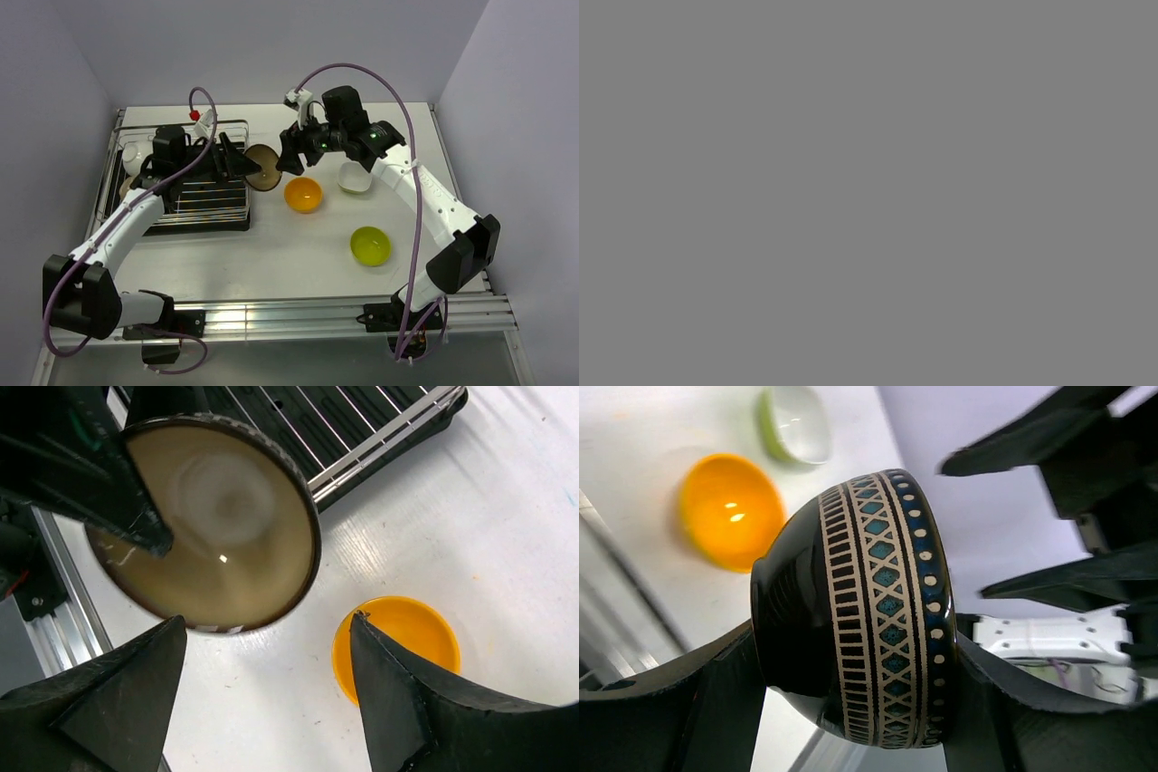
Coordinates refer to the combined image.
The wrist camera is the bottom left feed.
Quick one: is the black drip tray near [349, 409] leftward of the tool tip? No
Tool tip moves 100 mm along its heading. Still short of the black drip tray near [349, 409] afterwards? Yes
